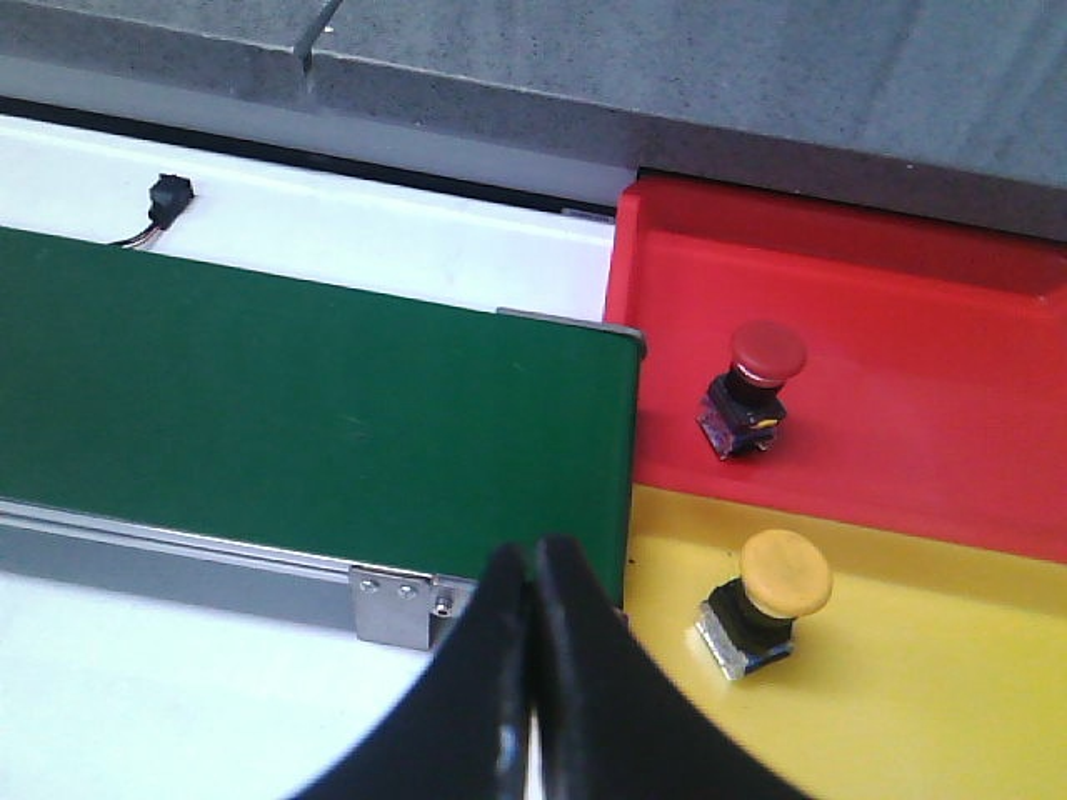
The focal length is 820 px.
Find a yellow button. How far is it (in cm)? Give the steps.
Position in the image: (787, 579)
Edge pixels: (741, 573), (831, 573)
Size in the image = 831 - 741 = 90 px
Physical size: about 3.7 cm
Distance = focal length * physical size / size in the image = 820 * 3.7 / 90 = 33.7 cm
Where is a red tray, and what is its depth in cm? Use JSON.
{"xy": [924, 429], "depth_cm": 48.9}
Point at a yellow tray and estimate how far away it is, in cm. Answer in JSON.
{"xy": [921, 687], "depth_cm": 38.9}
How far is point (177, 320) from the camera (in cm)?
39.8
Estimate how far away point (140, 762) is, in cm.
33.9
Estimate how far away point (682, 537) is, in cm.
42.4
